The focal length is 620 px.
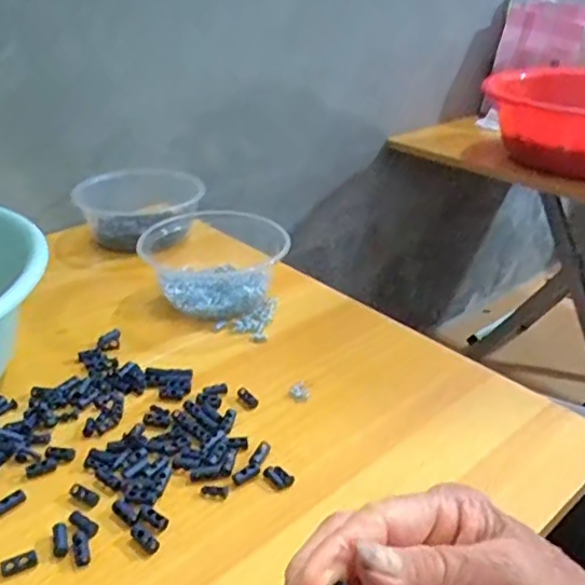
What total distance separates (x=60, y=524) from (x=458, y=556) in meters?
0.239

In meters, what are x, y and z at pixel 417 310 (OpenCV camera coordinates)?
(0.295, 0.042, 1.459)

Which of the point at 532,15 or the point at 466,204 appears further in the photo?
the point at 466,204

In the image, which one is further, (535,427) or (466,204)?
(466,204)

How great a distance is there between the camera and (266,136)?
935 millimetres

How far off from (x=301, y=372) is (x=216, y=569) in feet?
0.608

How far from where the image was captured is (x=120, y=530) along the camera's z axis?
0.355 m

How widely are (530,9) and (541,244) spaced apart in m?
0.634

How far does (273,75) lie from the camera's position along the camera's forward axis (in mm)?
922

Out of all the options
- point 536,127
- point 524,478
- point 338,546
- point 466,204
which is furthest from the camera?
point 466,204

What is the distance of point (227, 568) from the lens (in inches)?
13.42

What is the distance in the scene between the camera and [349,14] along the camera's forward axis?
1086mm

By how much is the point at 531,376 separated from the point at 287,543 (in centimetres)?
110.5

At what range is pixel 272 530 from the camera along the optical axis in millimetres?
362

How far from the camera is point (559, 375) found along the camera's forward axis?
4.404 ft

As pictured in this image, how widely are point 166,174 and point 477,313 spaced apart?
3.459ft

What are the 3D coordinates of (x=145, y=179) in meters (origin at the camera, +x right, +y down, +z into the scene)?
(-0.173, -0.132, 0.723)

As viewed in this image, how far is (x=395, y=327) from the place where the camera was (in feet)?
1.803

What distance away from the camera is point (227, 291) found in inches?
22.08

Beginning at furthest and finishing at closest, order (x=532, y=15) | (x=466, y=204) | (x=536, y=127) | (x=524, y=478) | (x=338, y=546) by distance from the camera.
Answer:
(x=466, y=204) > (x=532, y=15) > (x=536, y=127) > (x=524, y=478) > (x=338, y=546)

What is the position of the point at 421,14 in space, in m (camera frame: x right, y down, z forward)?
(0.229, -0.493, 1.094)

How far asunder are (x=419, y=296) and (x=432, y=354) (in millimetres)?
942

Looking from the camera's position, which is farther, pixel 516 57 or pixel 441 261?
pixel 441 261
